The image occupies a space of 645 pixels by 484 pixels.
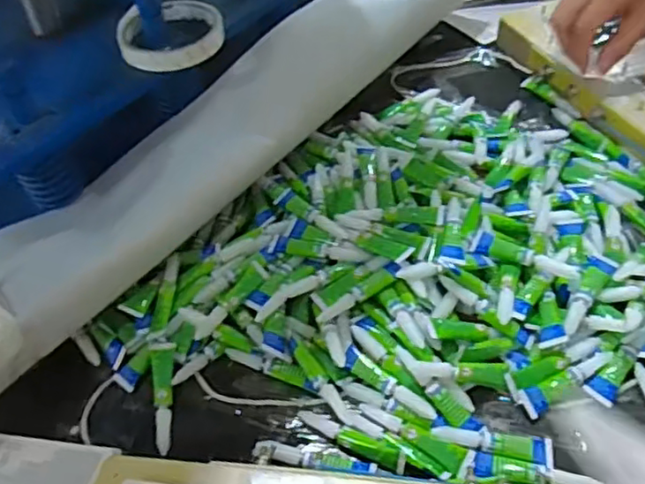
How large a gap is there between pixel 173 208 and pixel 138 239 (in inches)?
1.61

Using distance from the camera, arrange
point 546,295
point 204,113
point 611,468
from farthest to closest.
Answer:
point 204,113 → point 546,295 → point 611,468

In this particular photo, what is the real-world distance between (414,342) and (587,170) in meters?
0.279

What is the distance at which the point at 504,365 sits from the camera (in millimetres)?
471

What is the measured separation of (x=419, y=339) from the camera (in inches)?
18.39

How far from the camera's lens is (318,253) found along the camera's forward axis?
51.8 centimetres

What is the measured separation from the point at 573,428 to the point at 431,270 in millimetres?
146

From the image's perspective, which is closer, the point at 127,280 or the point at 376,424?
the point at 376,424

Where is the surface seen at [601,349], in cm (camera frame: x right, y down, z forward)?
(20.7, 8.0, 48.5)

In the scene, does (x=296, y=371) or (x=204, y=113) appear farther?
(x=204, y=113)

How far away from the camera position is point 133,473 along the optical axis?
0.401 meters

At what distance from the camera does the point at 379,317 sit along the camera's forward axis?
493 millimetres

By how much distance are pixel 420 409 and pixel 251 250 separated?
0.187 meters

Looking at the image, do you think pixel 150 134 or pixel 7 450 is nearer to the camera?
pixel 7 450

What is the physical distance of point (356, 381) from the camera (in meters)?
0.474

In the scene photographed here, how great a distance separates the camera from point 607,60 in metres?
0.619

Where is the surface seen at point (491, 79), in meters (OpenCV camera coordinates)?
(0.196, -0.190, 0.737)

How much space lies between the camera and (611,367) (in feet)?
1.557

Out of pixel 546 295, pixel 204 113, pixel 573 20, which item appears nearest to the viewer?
pixel 546 295

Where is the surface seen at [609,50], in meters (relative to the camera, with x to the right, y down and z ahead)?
(0.275, -0.185, 0.616)

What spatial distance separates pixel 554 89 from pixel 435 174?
20.4 cm

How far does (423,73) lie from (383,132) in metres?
0.149

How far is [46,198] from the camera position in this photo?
0.491m
